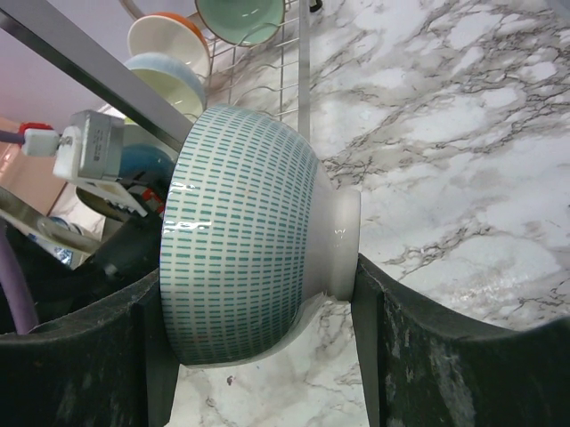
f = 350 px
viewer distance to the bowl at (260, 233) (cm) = 10.6
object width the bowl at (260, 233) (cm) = 6.7
